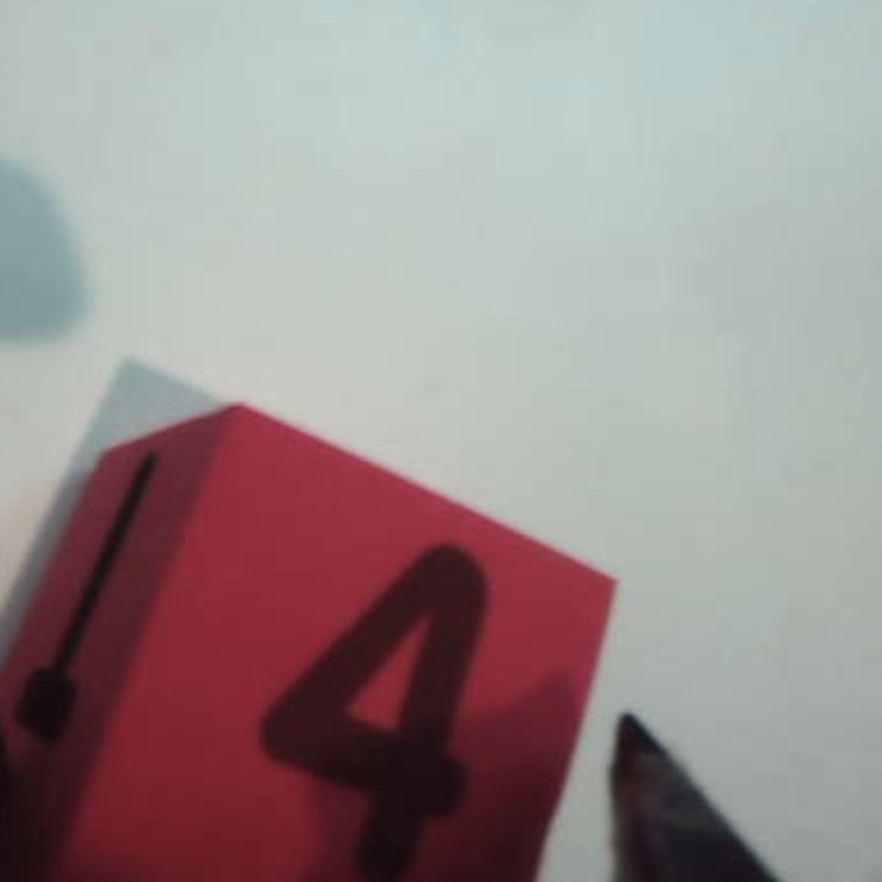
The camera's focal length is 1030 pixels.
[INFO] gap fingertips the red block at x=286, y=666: 1.0cm
